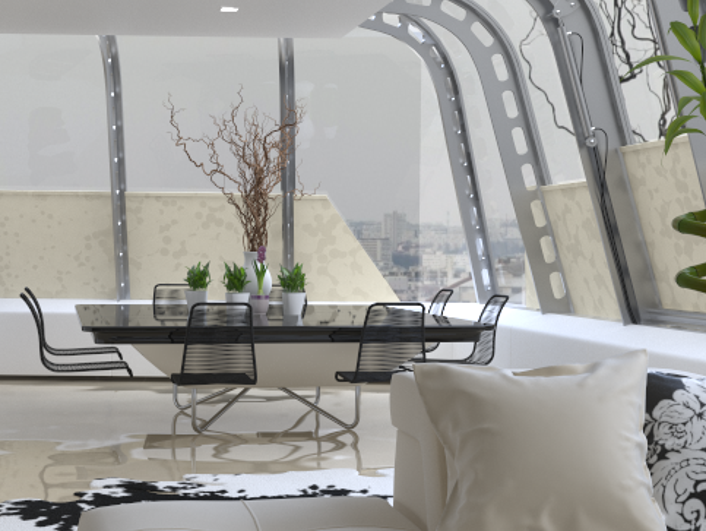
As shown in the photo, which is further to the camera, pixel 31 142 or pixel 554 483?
pixel 31 142

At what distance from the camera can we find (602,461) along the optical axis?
3.03 meters

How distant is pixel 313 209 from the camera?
1197cm

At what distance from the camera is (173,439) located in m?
8.25

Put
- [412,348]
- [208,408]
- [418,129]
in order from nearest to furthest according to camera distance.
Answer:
[412,348]
[208,408]
[418,129]

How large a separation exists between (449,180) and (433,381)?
873 centimetres

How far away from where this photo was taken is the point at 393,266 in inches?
480

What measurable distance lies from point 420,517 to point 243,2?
5.97 metres

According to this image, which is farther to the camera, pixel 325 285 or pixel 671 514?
pixel 325 285

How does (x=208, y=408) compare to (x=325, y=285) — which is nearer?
(x=208, y=408)

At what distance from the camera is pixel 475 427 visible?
10.3 ft

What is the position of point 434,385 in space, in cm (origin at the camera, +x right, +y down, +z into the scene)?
(21, 30, 327)

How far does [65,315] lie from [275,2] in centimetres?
419

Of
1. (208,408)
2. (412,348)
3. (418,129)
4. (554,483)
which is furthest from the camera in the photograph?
(418,129)

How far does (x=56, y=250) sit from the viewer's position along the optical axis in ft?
39.8

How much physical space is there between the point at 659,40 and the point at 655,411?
14.4ft

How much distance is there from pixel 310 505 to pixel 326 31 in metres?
6.89

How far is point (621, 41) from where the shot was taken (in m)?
8.30

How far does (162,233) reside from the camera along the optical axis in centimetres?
1206

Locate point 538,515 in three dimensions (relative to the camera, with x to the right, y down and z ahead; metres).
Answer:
(0.43, 0.58, 2.99)

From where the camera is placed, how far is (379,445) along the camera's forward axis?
317 inches

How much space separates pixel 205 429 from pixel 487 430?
5662 millimetres

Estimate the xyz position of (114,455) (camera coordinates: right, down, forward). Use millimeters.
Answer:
(-1382, 1106, 7589)
